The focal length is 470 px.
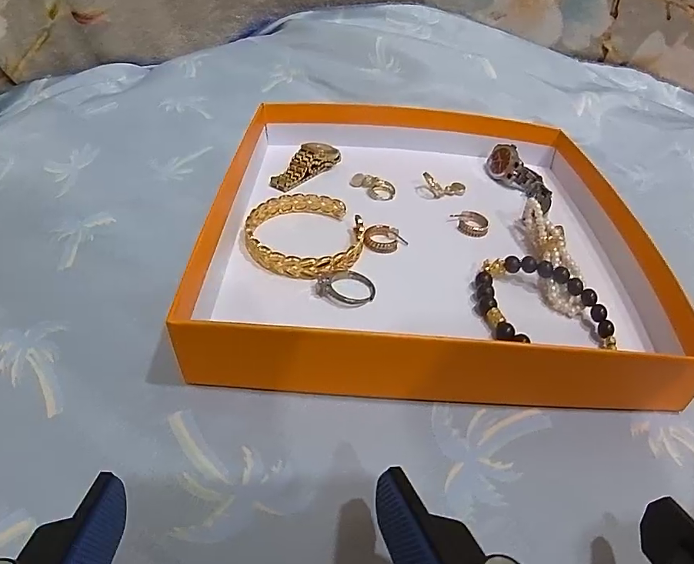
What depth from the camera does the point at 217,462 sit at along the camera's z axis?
0.134 metres

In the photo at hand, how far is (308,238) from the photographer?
0.229 m

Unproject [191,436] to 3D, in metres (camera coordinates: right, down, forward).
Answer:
(-0.050, 0.050, 0.140)

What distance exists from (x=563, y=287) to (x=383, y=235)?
0.298 ft

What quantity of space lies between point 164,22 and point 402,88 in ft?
0.839

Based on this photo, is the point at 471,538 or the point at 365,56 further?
the point at 365,56

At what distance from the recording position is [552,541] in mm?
120

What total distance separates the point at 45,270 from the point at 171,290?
0.076 metres

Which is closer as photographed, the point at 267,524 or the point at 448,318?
the point at 267,524

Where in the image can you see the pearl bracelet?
(552, 248)

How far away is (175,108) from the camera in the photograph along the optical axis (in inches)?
13.36

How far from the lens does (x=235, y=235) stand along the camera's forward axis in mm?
220

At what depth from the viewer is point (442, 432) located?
5.89 inches

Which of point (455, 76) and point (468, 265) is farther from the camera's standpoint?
point (455, 76)

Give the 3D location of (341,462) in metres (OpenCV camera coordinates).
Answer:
(0.000, 0.055, 0.138)

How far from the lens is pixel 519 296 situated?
0.206 m

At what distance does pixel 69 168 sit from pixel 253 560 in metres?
0.285

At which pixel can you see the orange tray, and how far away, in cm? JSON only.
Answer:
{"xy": [441, 372], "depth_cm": 14.8}

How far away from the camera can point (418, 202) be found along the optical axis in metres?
0.262
